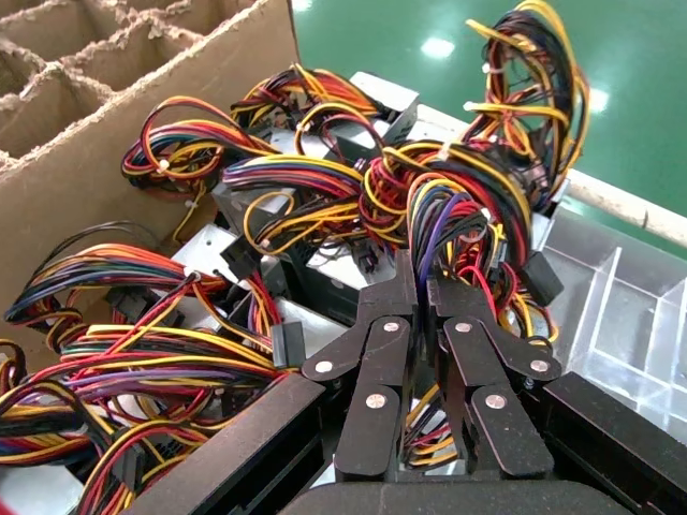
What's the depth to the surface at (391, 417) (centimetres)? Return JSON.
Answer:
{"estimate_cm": 8.5}
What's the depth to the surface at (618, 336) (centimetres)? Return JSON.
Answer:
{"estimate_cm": 45.5}
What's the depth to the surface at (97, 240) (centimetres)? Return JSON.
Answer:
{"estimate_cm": 35.3}
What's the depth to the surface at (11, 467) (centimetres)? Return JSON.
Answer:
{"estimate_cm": 22.6}
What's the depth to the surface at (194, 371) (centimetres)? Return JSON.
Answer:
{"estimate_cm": 22.4}
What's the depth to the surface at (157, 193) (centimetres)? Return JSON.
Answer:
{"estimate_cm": 40.0}
